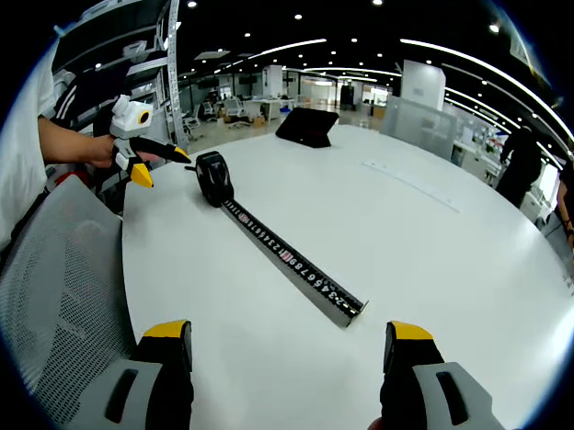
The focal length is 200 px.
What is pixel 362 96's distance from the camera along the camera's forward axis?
15.959 feet

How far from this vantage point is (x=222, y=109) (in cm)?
459.9

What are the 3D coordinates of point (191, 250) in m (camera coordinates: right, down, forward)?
(-0.125, 0.045, 0.232)

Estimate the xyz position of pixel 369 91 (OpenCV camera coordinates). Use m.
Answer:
(2.475, -3.824, 4.695)

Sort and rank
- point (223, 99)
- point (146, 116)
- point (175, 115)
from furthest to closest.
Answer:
point (223, 99)
point (175, 115)
point (146, 116)

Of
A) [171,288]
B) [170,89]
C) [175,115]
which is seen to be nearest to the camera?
[171,288]

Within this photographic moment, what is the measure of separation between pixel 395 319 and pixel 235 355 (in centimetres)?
15.6

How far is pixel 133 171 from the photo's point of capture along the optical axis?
8.75 inches

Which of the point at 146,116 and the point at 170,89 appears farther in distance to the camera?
the point at 170,89

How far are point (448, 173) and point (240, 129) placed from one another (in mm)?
4179

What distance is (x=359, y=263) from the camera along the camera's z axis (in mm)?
214

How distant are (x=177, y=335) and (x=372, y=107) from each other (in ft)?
20.50

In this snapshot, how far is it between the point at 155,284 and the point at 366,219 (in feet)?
1.00

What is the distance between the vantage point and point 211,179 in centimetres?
29.4

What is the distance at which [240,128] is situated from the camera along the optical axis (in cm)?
404.9

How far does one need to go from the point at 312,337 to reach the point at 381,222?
20.2cm

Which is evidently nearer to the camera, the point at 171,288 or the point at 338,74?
the point at 171,288

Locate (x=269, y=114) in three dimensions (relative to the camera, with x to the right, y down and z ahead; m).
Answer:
(-0.418, -2.482, 4.330)

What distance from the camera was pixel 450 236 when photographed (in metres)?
0.25

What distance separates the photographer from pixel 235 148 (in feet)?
1.89

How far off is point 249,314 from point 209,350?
0.175 feet

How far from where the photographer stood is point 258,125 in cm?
414.8

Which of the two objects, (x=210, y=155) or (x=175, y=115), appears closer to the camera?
(x=210, y=155)
